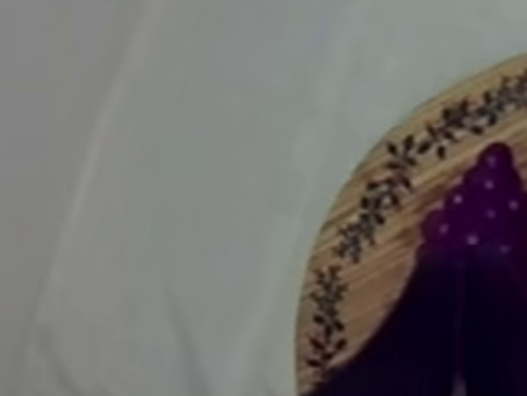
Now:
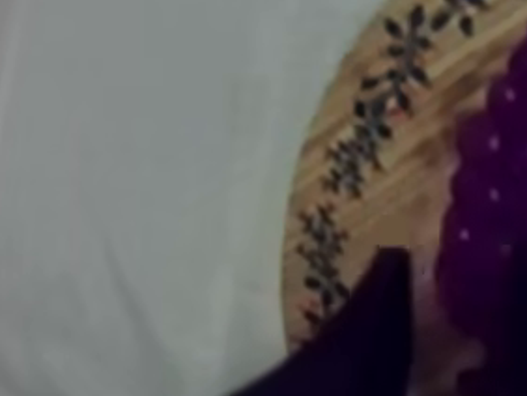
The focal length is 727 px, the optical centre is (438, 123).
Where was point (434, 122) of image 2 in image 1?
[413, 216]
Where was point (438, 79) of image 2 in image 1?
[418, 187]
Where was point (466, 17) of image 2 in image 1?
[441, 146]
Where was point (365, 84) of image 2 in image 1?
[369, 186]
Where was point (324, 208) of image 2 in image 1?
[333, 268]
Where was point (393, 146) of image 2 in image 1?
[384, 230]
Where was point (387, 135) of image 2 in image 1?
[381, 222]
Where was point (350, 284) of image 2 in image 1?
[345, 322]
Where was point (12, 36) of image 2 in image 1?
[104, 117]
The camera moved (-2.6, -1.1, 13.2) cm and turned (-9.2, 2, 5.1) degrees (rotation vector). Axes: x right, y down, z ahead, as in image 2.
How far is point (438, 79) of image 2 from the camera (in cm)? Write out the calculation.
Match in image 1: (418, 187)
Lens distortion: small
Corrected for the turn = (418, 187) rotated by (9.2, -2, -5.1) degrees = (393, 73)
Parallax in x = 393 - 438 = -45 px
Pixels from centre = 393 - 438 = -45 px
Depth = (focal length * move right - pixels from centre * move ahead) / parallax = (727 * (-2.6) - (-45) * 13.2) / (-45) = (-1890.2 - (-594)) / (-45) = -1296.2 / (-45) = 28.8 cm
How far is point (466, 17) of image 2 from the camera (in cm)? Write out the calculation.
Match in image 1: (441, 146)
Lens distortion: small
Corrected for the turn = (441, 146) rotated by (9.2, -2, -5.1) degrees = (412, 30)
Parallax in x = 412 - 466 = -54 px
Pixels from centre = 412 - 438 = -26 px
Depth = (focal length * move right - pixels from centre * move ahead) / parallax = (727 * (-2.6) - (-26) * 13.2) / (-54) = (-1890.2 - (-343.2)) / (-54) = -1547 / (-54) = 28.6 cm
